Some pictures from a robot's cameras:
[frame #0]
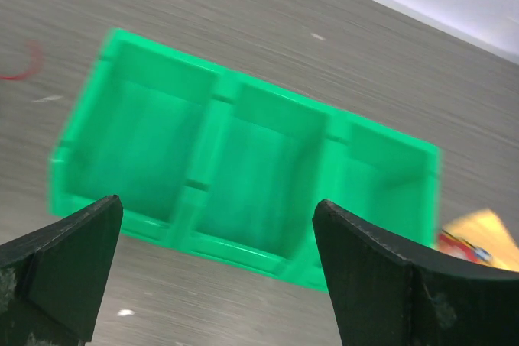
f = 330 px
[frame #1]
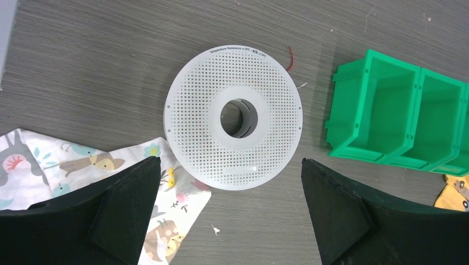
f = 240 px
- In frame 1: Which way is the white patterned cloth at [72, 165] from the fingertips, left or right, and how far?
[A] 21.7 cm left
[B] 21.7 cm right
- A
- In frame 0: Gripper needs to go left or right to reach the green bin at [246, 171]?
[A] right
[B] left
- A
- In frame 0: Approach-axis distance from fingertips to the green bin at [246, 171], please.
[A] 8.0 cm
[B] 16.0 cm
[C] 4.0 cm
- B
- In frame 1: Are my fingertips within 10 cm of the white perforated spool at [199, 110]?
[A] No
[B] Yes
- A
